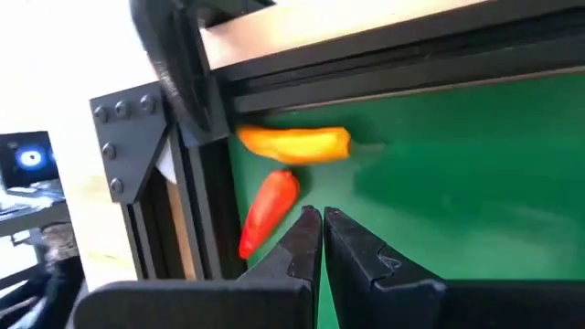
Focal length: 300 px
Input: How far off is point <229, 138> from whoever took this picture? Measure in centimeters.
Output: Approx. 14.7cm.
Input: Give me the range from the camera to point <201, 100>. Measure in centimeters.
Output: Approx. 11.8cm.
Input: So how far away from us is point <236, 79> in this picture? Measure in centimeters.
Output: Approx. 11.6cm.
